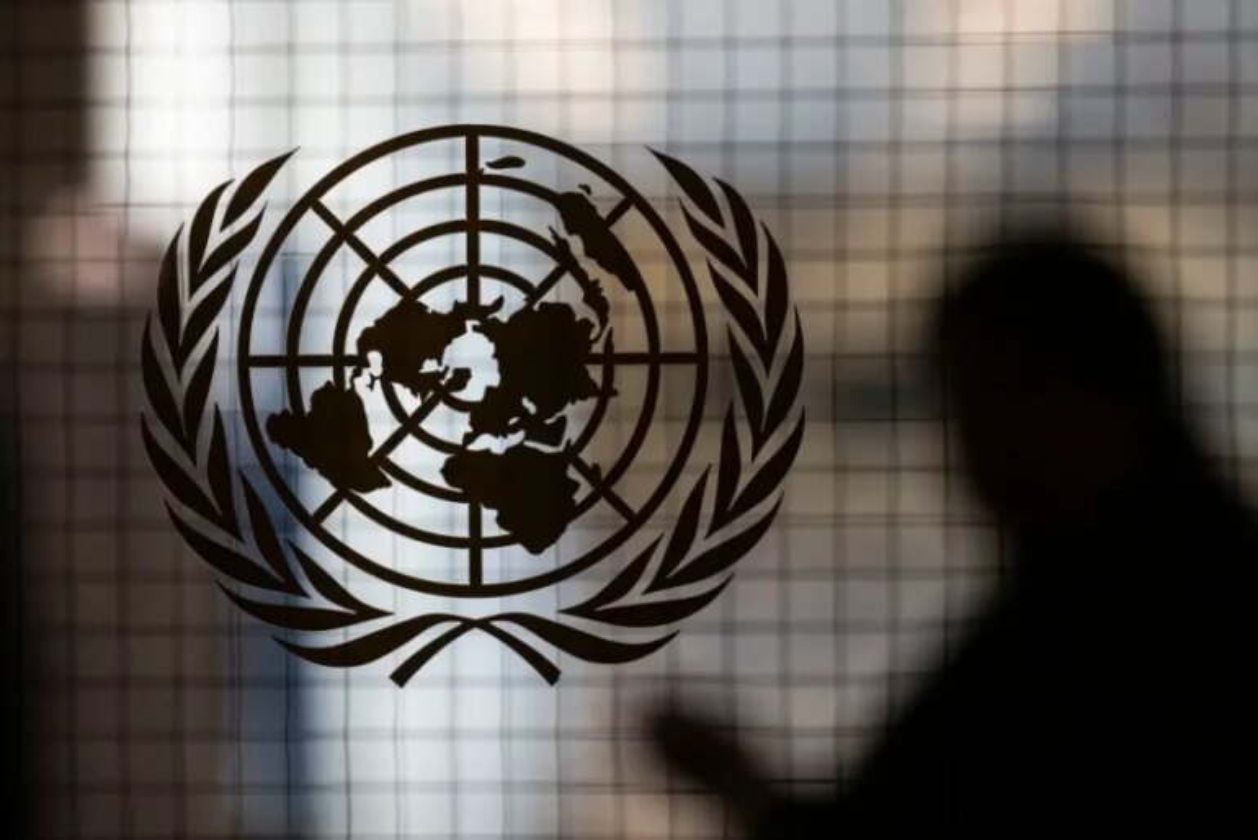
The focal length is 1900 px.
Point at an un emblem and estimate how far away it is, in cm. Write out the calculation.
Pixel: (471, 401)
Edge pixels: (147, 396), (794, 401)
Span in pixels = √((794 − 147)² + (401 − 396)²) = 647 px
Actual span ≈ 39.2 cm
Distance from the camera = focal length × actual span ÷ span in pixels = 1900 × 39.2 ÷ 647 = 115.1 cm
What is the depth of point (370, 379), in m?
1.145
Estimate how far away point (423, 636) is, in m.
1.157
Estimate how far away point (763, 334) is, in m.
1.152
